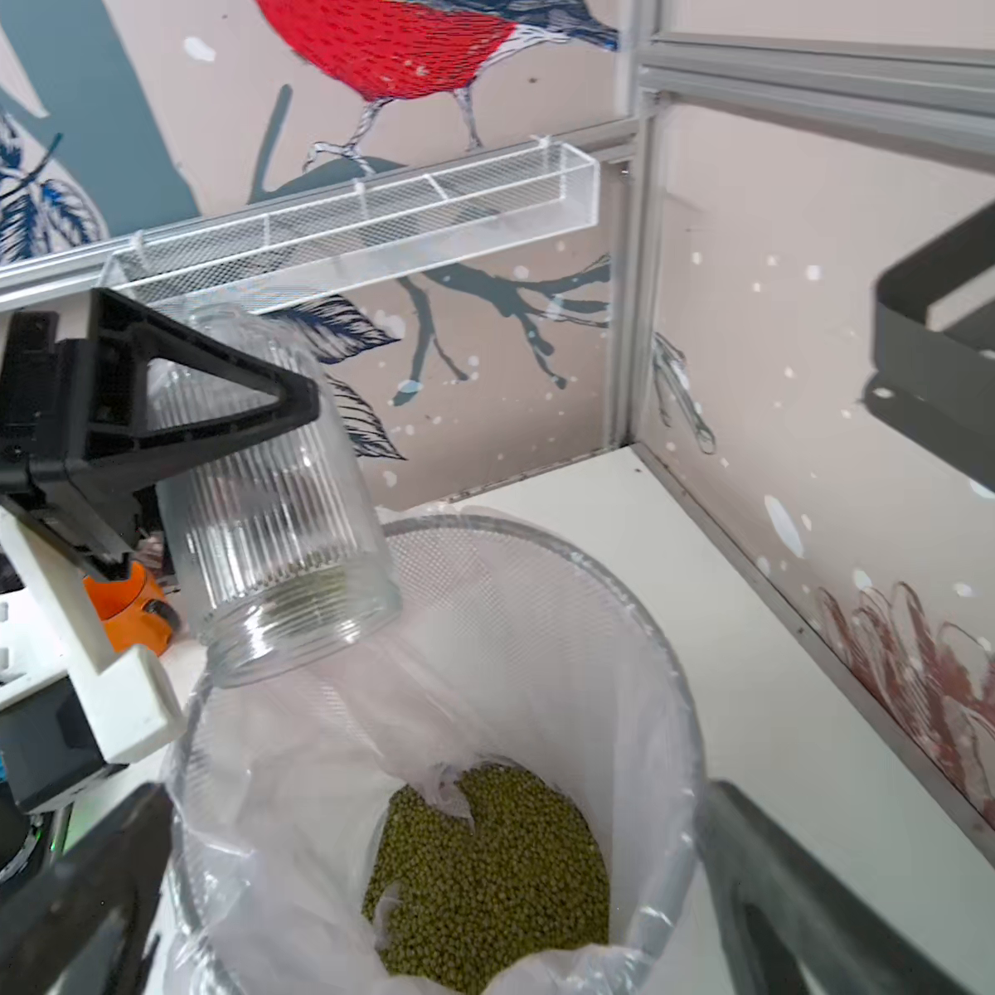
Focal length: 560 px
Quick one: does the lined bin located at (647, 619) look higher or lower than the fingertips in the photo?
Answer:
higher
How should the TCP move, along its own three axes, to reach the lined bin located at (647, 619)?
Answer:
10.2 cm to the right, 8.1 cm down and 15.1 cm forward
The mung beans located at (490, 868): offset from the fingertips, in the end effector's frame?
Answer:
4.3 cm to the right, 32.7 cm down and 19.0 cm forward
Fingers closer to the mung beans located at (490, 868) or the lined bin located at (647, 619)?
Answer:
the lined bin
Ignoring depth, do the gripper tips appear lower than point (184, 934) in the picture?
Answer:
no
